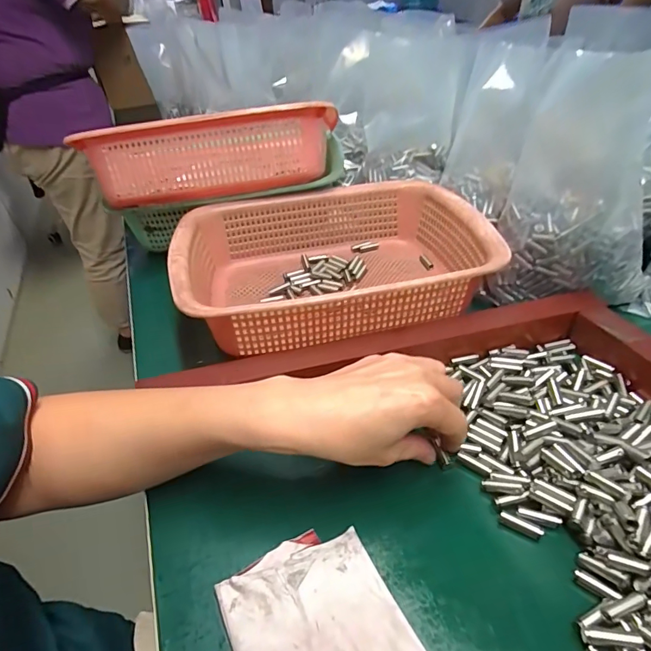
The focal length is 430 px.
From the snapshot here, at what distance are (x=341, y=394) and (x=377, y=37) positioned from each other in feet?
1.872

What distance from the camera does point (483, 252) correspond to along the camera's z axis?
0.396m

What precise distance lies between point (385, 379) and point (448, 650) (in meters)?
0.144

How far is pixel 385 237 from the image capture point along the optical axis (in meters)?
0.548

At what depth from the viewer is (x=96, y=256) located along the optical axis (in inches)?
53.33

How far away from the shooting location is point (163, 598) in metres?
0.240

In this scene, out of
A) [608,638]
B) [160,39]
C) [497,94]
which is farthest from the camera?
[160,39]

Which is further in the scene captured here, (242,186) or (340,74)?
(340,74)

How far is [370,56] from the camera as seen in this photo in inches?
24.27

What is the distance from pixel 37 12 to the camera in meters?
0.921

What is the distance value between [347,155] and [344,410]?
19.44 inches

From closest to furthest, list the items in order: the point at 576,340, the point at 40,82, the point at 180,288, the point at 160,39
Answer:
the point at 180,288, the point at 576,340, the point at 160,39, the point at 40,82

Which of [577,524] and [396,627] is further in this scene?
[577,524]

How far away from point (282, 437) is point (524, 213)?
1.019ft

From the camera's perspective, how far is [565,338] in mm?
391

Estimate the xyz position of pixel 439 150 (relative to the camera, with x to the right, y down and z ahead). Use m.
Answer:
(0.135, -0.207, 0.524)

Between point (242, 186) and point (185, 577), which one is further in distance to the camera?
point (242, 186)

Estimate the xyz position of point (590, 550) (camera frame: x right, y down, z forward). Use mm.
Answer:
(152, 130, 242)

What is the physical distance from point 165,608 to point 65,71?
122.0cm

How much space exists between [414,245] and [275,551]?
1.258 feet

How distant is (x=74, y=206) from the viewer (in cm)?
124.9

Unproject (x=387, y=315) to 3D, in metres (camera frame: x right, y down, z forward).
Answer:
(0.054, -0.008, 0.380)

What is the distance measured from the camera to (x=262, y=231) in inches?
20.35
